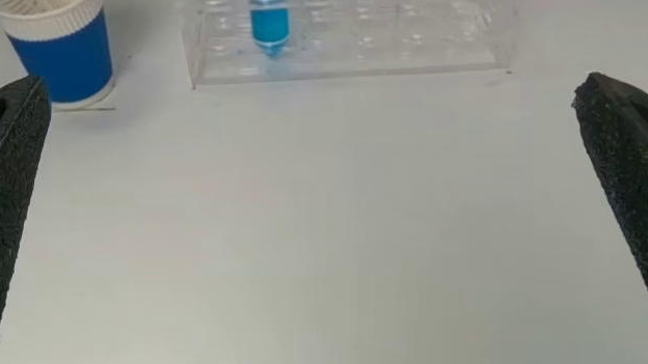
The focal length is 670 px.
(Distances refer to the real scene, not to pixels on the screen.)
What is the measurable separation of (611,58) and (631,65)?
0.016 meters

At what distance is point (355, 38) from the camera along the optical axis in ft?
1.870

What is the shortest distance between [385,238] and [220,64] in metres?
0.210

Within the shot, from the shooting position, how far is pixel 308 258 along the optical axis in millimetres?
438

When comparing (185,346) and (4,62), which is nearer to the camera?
(185,346)

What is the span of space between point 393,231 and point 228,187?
11.9 centimetres

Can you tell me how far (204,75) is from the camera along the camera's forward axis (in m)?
0.542

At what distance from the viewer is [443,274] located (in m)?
0.429

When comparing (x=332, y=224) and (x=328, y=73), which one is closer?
(x=332, y=224)

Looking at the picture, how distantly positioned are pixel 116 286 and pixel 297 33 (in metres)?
0.265

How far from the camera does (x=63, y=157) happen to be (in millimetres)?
497

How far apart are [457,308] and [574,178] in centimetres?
13.6

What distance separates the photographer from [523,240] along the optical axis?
445mm

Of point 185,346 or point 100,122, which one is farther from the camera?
point 100,122

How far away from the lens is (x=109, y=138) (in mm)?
508

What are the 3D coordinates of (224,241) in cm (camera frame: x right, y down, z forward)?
(-6.7, 3.8, 44.7)

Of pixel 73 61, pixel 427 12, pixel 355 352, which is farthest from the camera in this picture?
pixel 427 12

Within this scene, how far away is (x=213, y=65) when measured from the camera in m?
0.549

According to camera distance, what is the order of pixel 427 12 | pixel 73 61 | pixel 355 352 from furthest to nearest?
pixel 427 12 > pixel 73 61 > pixel 355 352

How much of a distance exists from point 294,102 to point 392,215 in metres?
0.130

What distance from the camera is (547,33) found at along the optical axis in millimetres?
569

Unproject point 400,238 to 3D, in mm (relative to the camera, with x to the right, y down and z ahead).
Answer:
(48, 35, 447)

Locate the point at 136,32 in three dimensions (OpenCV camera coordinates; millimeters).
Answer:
(-170, -135, 583)
